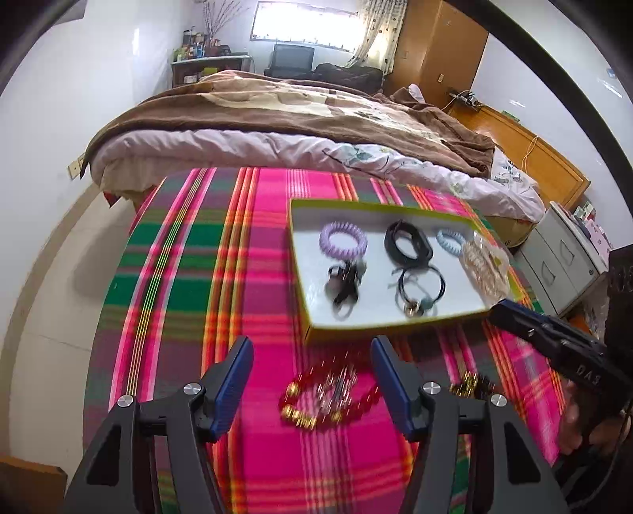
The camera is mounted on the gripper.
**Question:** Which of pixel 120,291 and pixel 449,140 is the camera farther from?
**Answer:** pixel 449,140

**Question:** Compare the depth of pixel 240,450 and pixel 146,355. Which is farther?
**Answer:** pixel 146,355

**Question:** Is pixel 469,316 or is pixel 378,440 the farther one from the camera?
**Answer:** pixel 469,316

